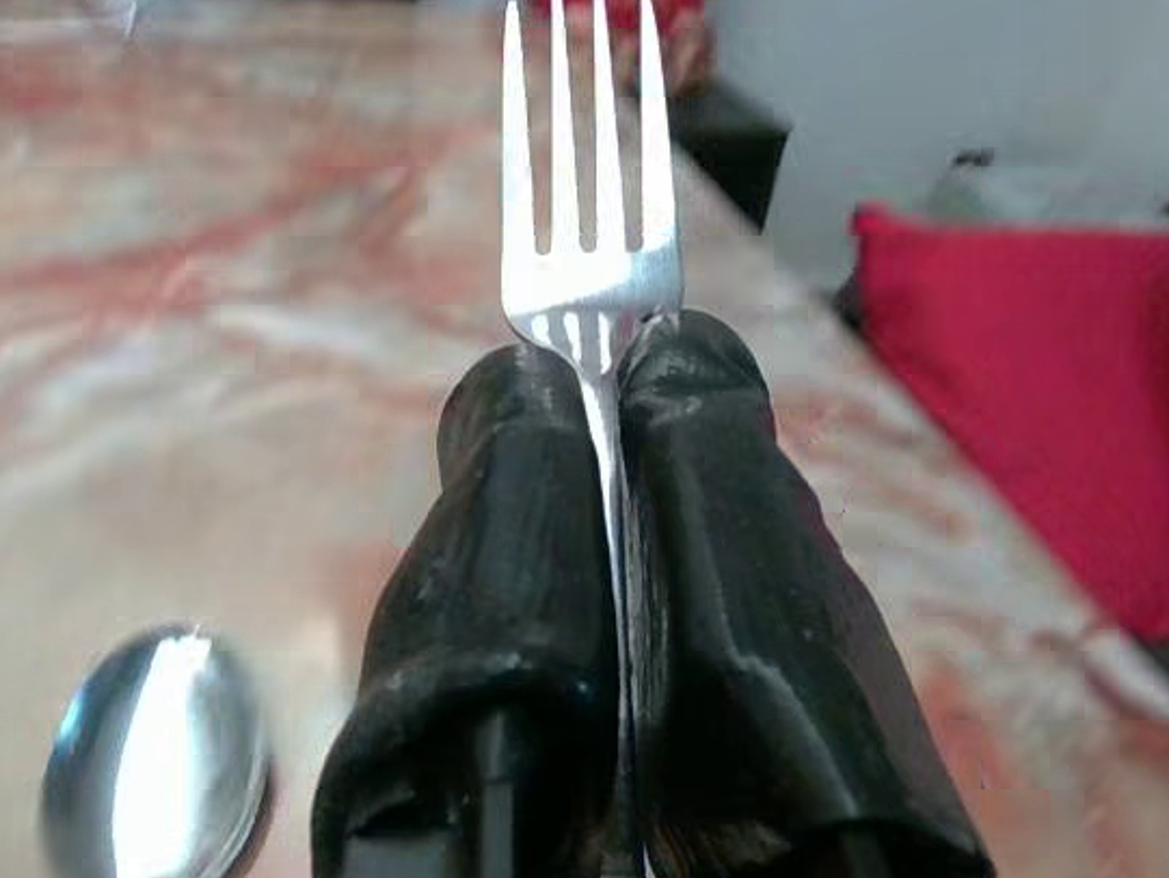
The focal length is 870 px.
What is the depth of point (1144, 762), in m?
0.210
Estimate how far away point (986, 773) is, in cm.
20.2
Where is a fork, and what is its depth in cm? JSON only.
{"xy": [578, 303], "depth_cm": 10.8}
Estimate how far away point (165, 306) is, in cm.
30.9
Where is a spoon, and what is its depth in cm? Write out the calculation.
Position in the image: (156, 779)
Opposite edges: (49, 760), (238, 855)
Apparent size = √((238 - 49)² + (855 - 760)²) = 212 px
Real size ≈ 4.0 cm
Depth = focal length · real size / apparent size = 870 · 4.0 / 212 = 16.4 cm
